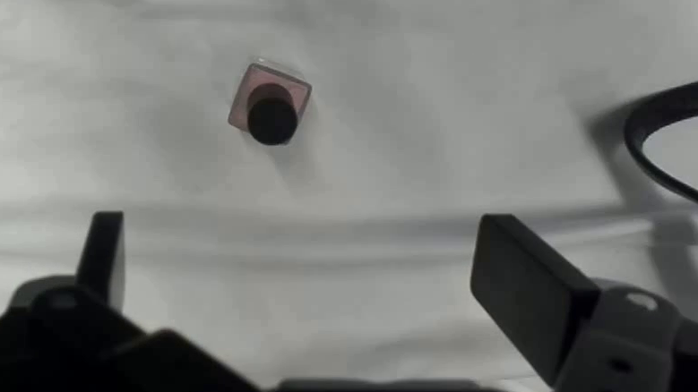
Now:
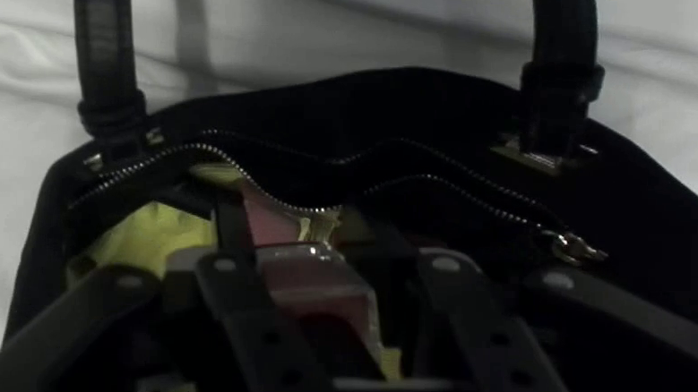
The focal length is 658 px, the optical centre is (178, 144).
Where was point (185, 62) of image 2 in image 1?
out of view
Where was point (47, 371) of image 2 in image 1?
on the gripper
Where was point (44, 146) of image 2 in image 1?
out of view
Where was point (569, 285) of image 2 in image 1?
on the gripper
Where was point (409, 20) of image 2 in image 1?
out of view
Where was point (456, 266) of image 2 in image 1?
on the gripper
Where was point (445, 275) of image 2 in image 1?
on the gripper
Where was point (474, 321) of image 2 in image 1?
on the gripper
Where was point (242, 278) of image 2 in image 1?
on the gripper
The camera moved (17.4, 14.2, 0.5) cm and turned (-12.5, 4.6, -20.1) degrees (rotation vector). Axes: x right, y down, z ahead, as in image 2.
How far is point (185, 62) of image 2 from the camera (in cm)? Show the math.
Same point in image 1: out of view, so can't triangulate
Depth ≈ 33.2 cm
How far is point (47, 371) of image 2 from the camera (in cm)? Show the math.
Same point in image 1: it moves with the camera, so can't triangulate
Depth ≈ 9.5 cm
